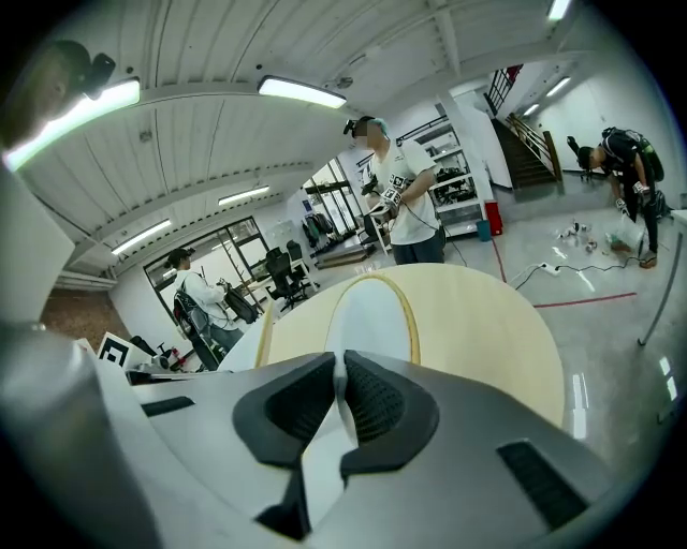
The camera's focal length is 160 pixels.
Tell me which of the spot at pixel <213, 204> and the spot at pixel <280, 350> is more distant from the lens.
Of the spot at pixel <213, 204> and the spot at pixel <280, 350>, the one with the larger depth is the spot at pixel <213, 204>.
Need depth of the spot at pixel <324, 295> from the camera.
The spot at pixel <324, 295> has a depth from the camera of 0.86 metres.
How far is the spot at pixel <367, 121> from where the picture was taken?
From the look of it, the spot at pixel <367, 121> is 0.78 metres from the camera.
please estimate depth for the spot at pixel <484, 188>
In camera coordinates, the spot at pixel <484, 188> has a depth of 1.85 metres.
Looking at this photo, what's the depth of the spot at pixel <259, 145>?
The scene depth at the spot at pixel <259, 145> is 2.18 metres.
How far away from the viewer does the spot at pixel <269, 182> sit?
The estimated depth of the spot at pixel <269, 182> from the camera is 3.83 metres.
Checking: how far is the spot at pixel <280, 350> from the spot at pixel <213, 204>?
As the crow flies, the spot at pixel <280, 350> to the spot at pixel <213, 204> is 4.33 metres.
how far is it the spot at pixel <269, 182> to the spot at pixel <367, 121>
A string stretched from the spot at pixel <269, 182> to the spot at pixel <367, 121> would measure 3.97 metres.
